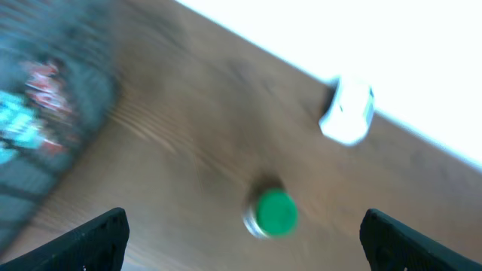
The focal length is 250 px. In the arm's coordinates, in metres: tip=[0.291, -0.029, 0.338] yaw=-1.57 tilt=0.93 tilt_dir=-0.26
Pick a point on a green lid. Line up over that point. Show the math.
Green lid: pixel (276, 211)
Where the gripper would land: (173, 240)
Gap right in the image ≈ 0.144 m
Gap up in the image ≈ 0.041 m
Image right, in the arm's axes = (cos(yaw), sin(yaw)) = (cos(-1.57), sin(-1.57)) = (0.001, -1.000)
Image up, in the arm's axes = (-sin(yaw), cos(yaw)) = (1.000, 0.001)
Move = gap right × image right + gap up × image up = 0.144 × (0.001, -1.000) + 0.041 × (1.000, 0.001) = (0.041, -0.144) m
Target = tip + move = (0.291, -0.029) + (0.041, -0.144) = (0.332, -0.173) m
Length of the move = √(0.041² + (-0.144)²) = 0.150 m
Lined up before the move (within 0.02 m)? 0.150 ≥ 0.02, so no
